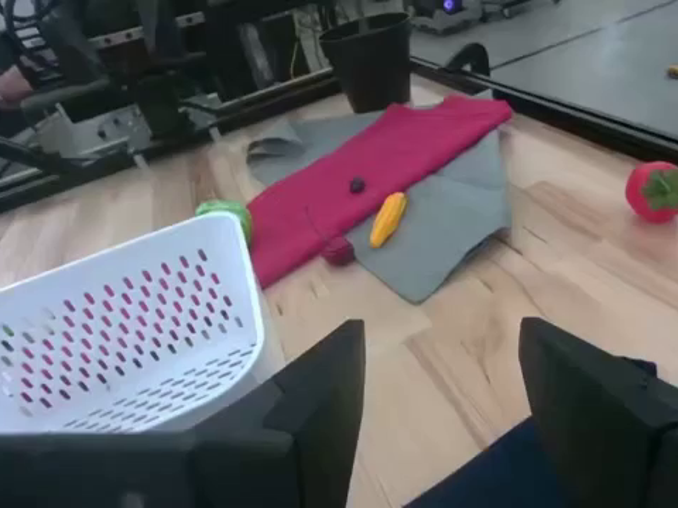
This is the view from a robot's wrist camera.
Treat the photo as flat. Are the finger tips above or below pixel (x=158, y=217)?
Below.

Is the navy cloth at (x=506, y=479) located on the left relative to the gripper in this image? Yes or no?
No.

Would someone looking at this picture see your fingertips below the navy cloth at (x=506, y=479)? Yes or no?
No.

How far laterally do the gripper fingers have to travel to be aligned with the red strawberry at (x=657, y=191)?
155 millimetres to the right.

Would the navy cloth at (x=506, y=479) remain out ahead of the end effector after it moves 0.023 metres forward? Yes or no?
Yes.

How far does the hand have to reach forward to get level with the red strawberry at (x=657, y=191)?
195 millimetres.

